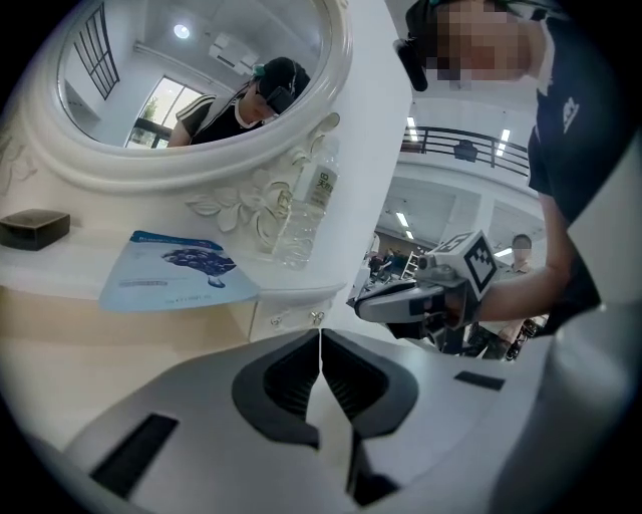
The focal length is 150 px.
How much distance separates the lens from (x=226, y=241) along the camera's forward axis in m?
0.215

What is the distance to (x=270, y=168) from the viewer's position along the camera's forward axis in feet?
0.725

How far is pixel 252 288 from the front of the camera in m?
0.128

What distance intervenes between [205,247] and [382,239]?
17.307 feet

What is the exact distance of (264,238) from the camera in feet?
0.823

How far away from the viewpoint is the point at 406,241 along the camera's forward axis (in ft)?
14.880

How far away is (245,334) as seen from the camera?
0.597ft

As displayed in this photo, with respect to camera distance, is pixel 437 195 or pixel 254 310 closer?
pixel 254 310

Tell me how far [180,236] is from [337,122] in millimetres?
363

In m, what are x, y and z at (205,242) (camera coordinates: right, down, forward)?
(-0.164, -0.018, 0.184)

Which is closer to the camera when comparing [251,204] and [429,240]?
[251,204]

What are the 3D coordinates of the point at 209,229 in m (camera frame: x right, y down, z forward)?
(-0.163, -0.038, 0.191)

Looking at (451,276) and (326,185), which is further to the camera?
(326,185)

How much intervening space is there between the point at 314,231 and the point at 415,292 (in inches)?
6.72

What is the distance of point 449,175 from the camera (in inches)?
71.76

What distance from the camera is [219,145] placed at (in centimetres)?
14.6

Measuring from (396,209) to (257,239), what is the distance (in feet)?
14.503
